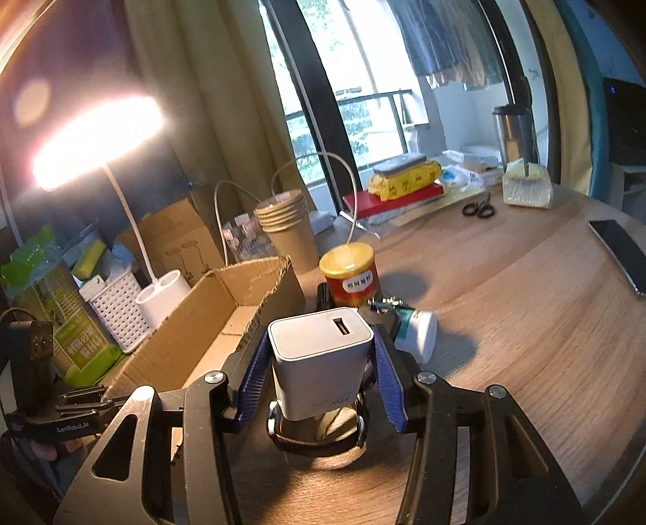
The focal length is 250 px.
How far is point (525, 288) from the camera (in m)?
0.19
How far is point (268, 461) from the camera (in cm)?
14.4
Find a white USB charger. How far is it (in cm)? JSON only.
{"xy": [319, 349], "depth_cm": 10.2}
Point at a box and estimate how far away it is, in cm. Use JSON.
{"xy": [178, 241], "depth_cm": 35.2}
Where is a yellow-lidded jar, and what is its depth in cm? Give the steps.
Location: (348, 268)
Edge pixels: (328, 285), (375, 264)
Span in pixels = √((375 - 328)² + (285 - 264)²) = 51 px
Real span ≈ 5.0 cm
Depth = focal length × real span / span in pixels = 250 × 5.0 / 51 = 24.5 cm
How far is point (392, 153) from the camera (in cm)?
216.1
